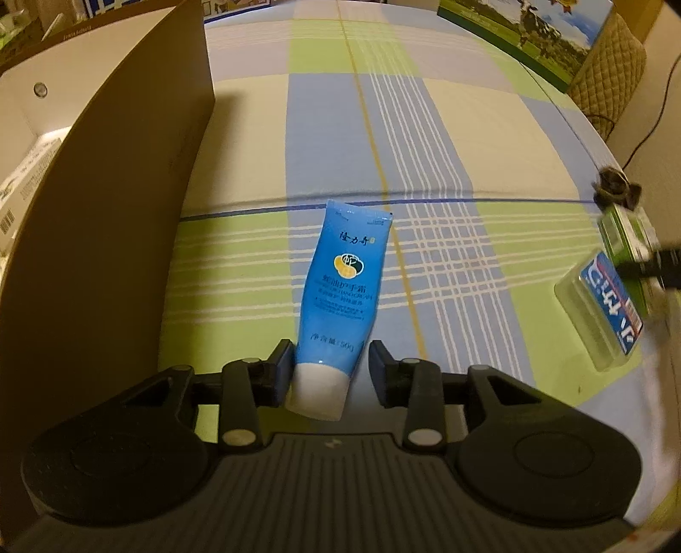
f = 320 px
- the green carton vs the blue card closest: The blue card
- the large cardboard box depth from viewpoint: 4 in
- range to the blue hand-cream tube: 7 in
